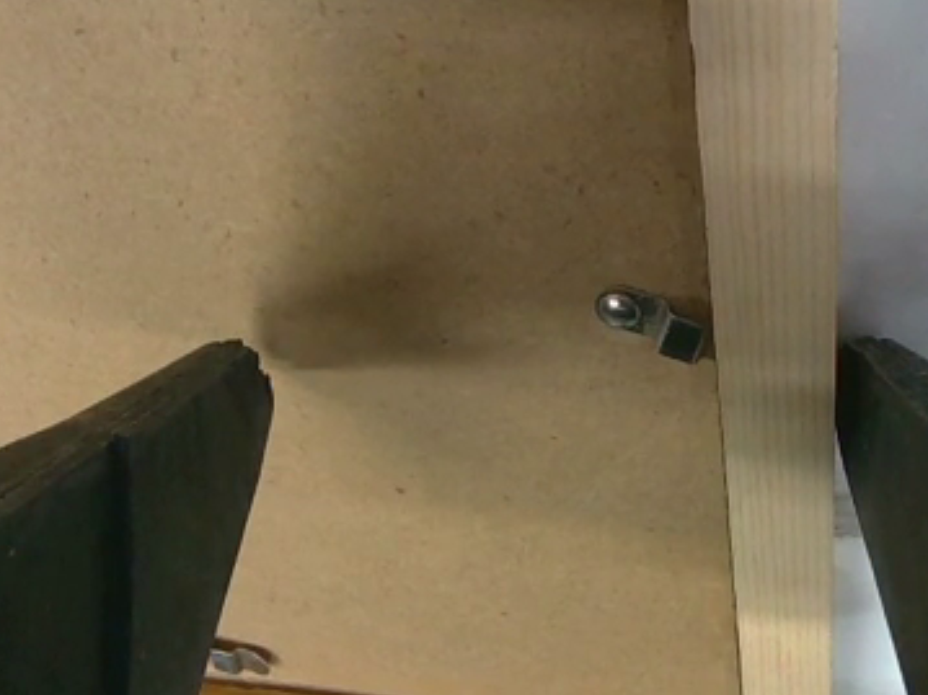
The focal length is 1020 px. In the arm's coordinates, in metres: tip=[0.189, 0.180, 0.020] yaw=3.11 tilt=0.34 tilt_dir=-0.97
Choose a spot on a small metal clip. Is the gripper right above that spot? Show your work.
Small metal clip: pixel (626, 308)
Going straight down, the gripper lands at: (555, 347)
Offset right in the picture ≈ 0.011 m
Offset up in the picture ≈ 0.010 m
Picture right, in the arm's axes = (cos(yaw), sin(yaw)) = (cos(3.11), sin(3.11)) = (-1.000, 0.032)
Picture up, in the arm's axes = (-sin(yaw), cos(yaw)) = (-0.032, -1.000)
Move = offset right · picture right + offset up · picture up = 0.011 · (-1.000, 0.032) + 0.010 · (-0.032, -1.000) = (-0.011, -0.010) m
Target = tip + move = (0.189, 0.180) + (-0.011, -0.010) = (0.178, 0.170) m
Length of the move = √((-0.011)² + (-0.010)²) = 0.015 m
Lined up (within 0.02 m)? 0.015 < 0.02, so yes
